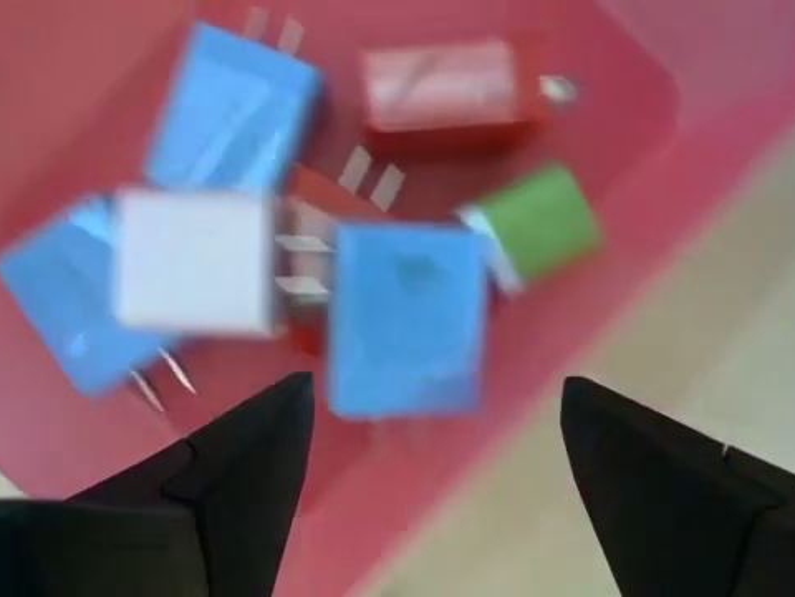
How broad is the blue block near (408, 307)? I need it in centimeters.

roughly 4.6cm

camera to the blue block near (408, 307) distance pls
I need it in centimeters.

roughly 15.6cm

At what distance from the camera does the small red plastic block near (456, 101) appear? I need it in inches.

roughly 6.4in

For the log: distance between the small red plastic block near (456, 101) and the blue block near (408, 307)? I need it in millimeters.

roughly 64mm

